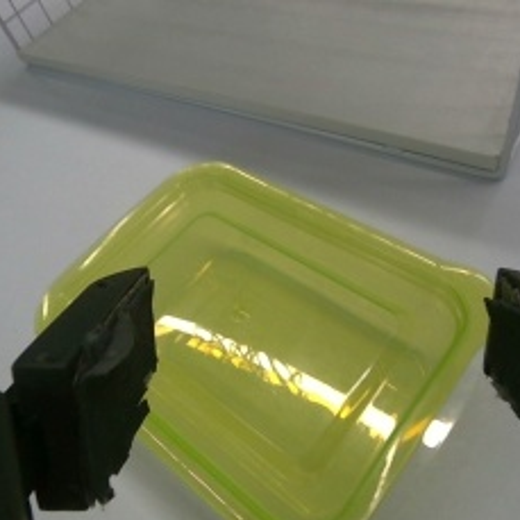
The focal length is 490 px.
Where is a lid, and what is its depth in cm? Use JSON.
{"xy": [350, 296], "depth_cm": 18.0}
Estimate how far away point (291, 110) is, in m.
0.300
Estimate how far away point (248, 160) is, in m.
0.303
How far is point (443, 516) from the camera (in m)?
0.177
